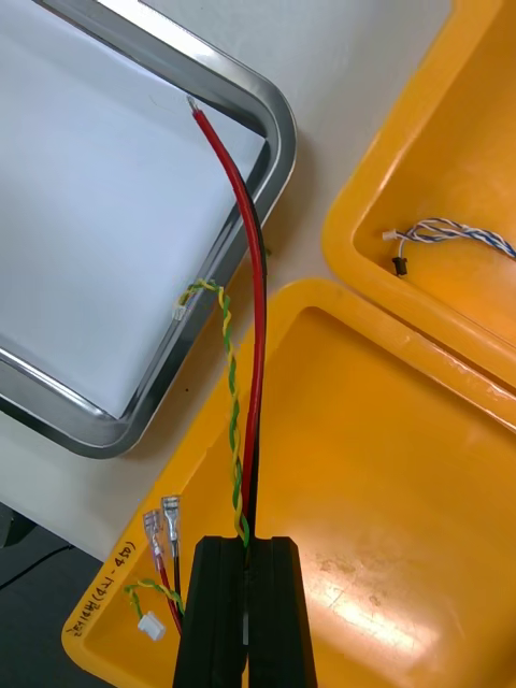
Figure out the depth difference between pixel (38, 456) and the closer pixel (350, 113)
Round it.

About 8 cm.

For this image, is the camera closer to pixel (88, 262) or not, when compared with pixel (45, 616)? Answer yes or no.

Yes.

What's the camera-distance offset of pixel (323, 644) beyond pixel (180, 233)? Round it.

About 7 cm.

